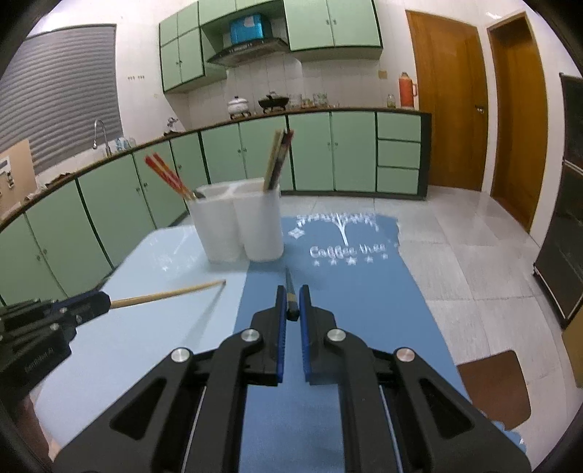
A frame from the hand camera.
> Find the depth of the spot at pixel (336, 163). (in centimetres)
About 177.9 centimetres.
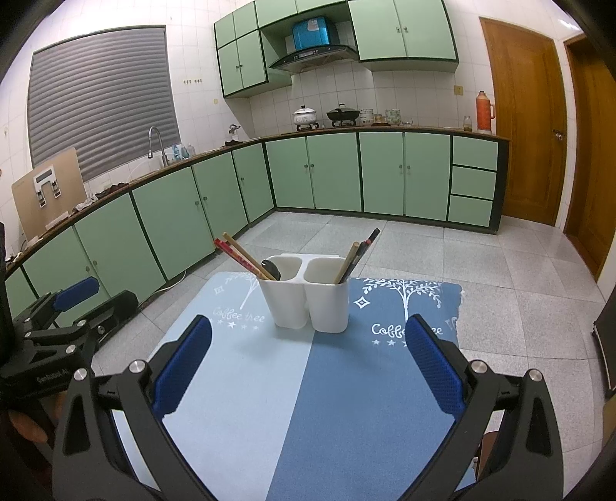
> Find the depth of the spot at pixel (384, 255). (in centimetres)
About 149.1 centimetres.
